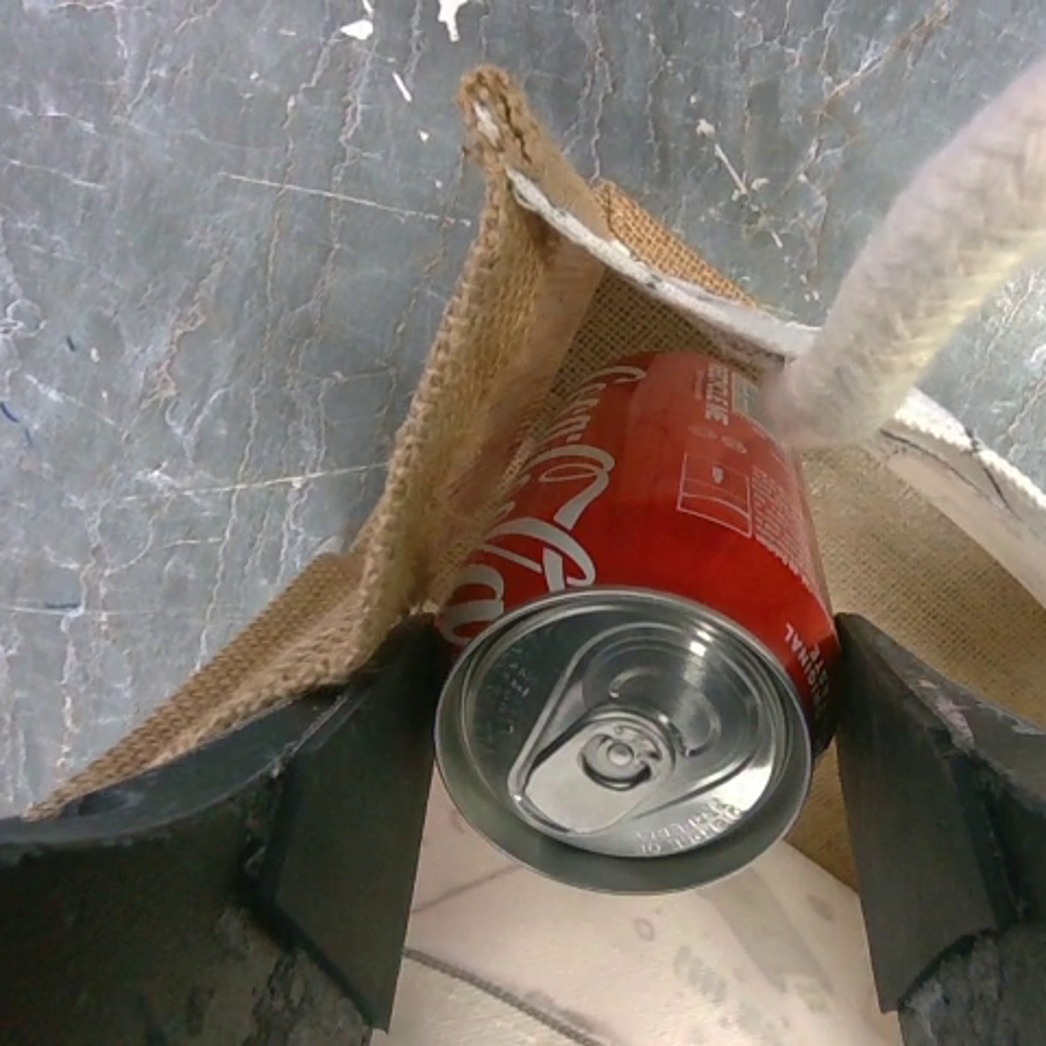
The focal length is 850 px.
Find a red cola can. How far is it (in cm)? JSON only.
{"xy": [633, 724], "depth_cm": 11.7}
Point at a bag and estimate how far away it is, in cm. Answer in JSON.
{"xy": [944, 545], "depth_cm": 22.7}
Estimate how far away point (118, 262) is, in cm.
24.1
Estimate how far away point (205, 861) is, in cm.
6.7
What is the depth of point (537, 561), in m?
0.117
